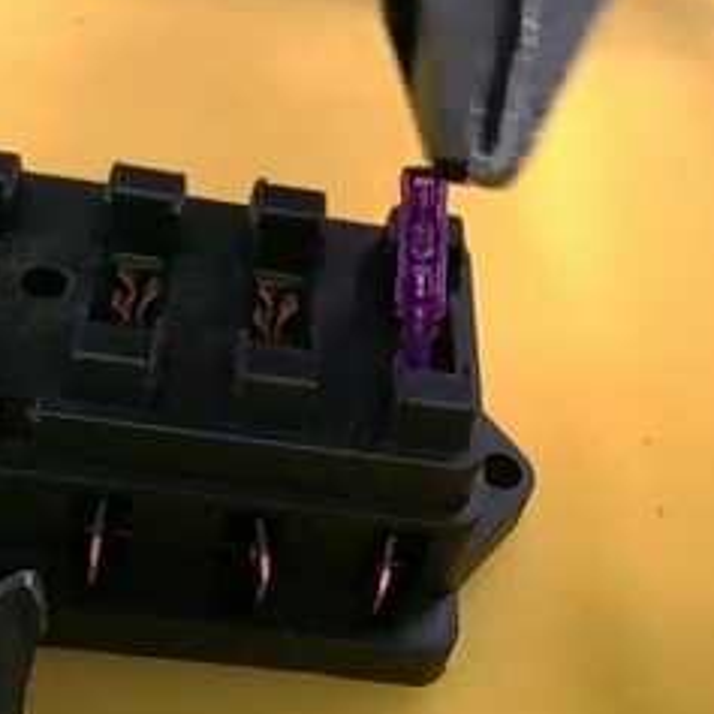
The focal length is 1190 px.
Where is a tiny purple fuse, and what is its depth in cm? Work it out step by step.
Position in the image: (423, 305)
Opposite edges: (421, 170), (421, 366)
Apparent span = 366 - 170 = 196 px
Actual span: about 1.9 cm
Distance from the camera = focal length * actual span / apparent span = 1190 * 1.9 / 196 = 11.5 cm
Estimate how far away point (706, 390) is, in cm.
15.7
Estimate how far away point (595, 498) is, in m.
0.14
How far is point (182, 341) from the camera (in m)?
0.12
